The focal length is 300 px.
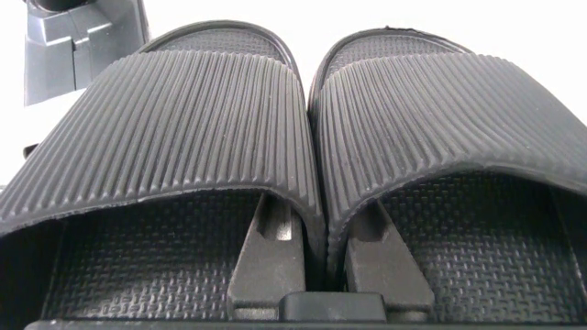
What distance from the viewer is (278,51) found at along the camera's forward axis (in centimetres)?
15.0

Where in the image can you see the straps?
(183, 119)

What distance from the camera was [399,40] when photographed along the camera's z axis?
0.16m
